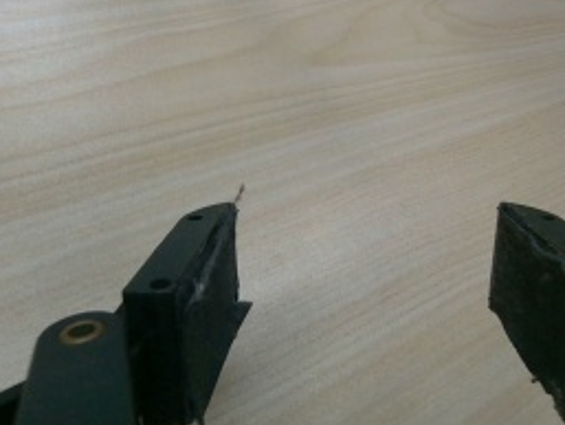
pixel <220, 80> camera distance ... 171 mm
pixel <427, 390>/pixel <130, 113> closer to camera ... pixel <427, 390>
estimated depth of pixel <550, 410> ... 127 mm
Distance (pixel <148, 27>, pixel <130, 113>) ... 43 mm
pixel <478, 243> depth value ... 154 mm
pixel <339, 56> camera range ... 192 mm
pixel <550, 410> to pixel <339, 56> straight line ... 145 mm
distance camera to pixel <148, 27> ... 178 mm
